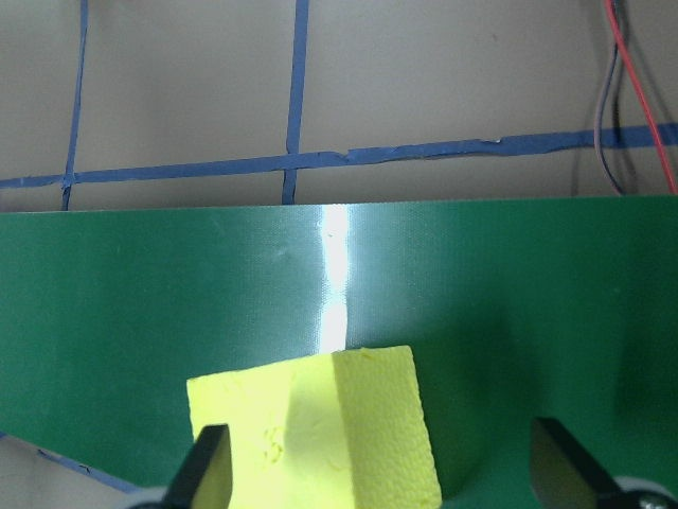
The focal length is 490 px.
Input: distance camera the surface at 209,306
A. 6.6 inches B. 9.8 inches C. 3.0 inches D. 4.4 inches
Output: B
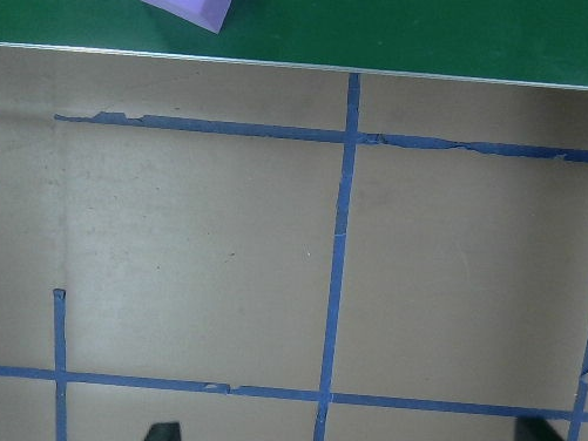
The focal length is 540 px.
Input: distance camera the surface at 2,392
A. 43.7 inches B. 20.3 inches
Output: B
